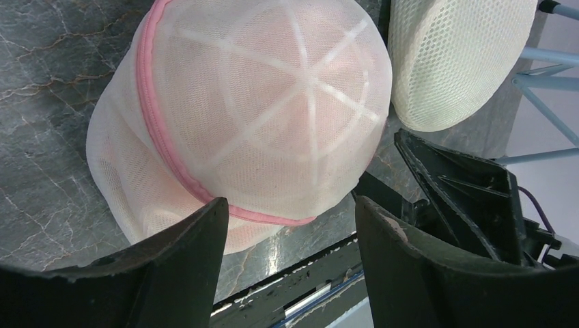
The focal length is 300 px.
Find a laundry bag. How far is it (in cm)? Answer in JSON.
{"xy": [239, 114], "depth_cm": 14.2}
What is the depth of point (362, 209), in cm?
13.1
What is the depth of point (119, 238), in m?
0.181
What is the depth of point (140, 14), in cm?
15.3
